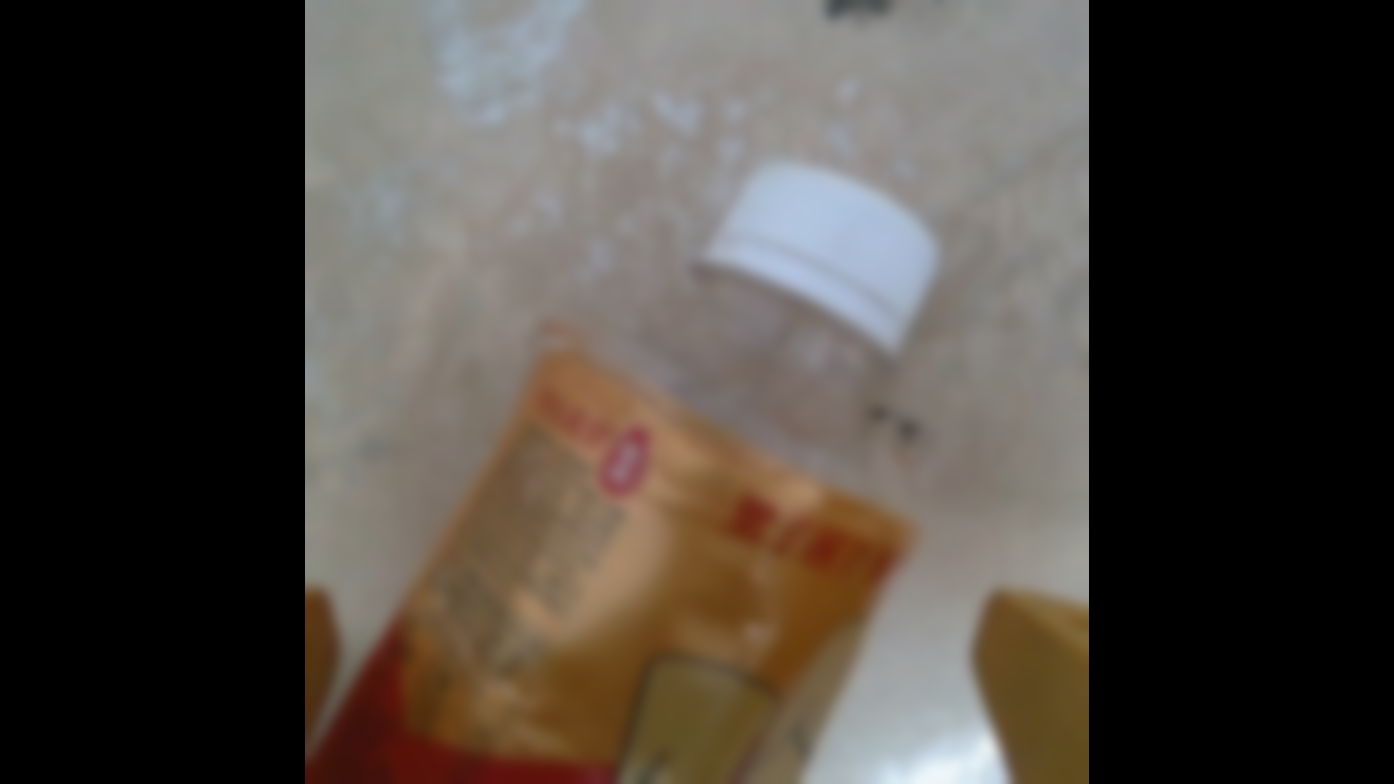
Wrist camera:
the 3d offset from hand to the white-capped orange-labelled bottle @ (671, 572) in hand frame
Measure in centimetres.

To get to the white-capped orange-labelled bottle @ (671, 572): 0.2cm right, 2.5cm up and 1.7cm back.

